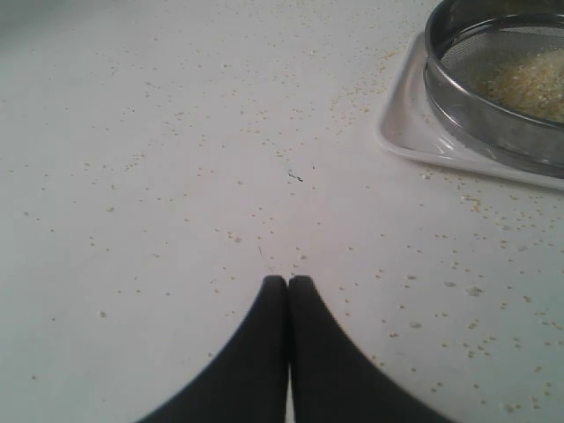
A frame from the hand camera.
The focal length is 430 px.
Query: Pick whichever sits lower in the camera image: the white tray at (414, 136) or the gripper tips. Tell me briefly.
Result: In the camera image, the gripper tips appear lower than the white tray at (414, 136).
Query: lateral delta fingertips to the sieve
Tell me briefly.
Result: Should be 7.0 inches to the right.
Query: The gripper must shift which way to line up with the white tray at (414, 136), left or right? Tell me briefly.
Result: Right, judging by the image.
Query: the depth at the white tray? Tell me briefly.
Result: About 13.4 inches from the camera.
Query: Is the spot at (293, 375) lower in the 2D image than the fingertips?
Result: Yes.
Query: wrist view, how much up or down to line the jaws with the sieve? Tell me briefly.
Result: About 2.4 inches up.
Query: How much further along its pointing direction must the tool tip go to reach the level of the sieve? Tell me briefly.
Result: About 12.7 inches.
